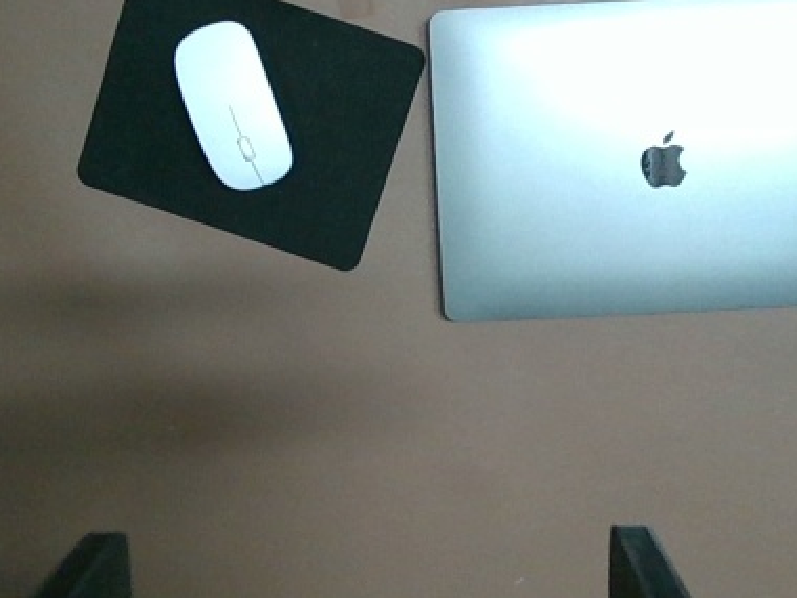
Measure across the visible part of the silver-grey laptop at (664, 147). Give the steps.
Physical span ≈ 20.8 cm
Edges: (657, 1), (672, 310)
Span in pixels = √((672 − 657)² + (310 − 1)²) = 309 px
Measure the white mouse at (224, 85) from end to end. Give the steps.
Physical span ≈ 11.0 cm
Edges: (204, 28), (259, 186)
Span in pixels = √((259 − 204)² + (186 − 28)²) = 167 px
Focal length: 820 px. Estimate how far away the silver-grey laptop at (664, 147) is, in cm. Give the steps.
Depth = focal length × physical span ÷ span in pixels = 820 × 20.8 ÷ 309 = 55.2 cm
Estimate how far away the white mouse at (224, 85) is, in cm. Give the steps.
Depth = focal length × physical span ÷ span in pixels = 820 × 11.0 ÷ 167 = 54.0 cm
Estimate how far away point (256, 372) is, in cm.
58.1
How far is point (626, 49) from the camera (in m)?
0.539
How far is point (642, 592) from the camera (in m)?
0.124
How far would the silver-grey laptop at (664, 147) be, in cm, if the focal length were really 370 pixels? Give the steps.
Depth = focal length × physical span ÷ span in pixels = 370 × 20.8 ÷ 309 = 24.9 cm
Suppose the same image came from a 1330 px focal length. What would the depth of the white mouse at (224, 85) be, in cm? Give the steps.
Depth = focal length × physical span ÷ span in pixels = 1330 × 11.0 ÷ 167 = 87.6 cm
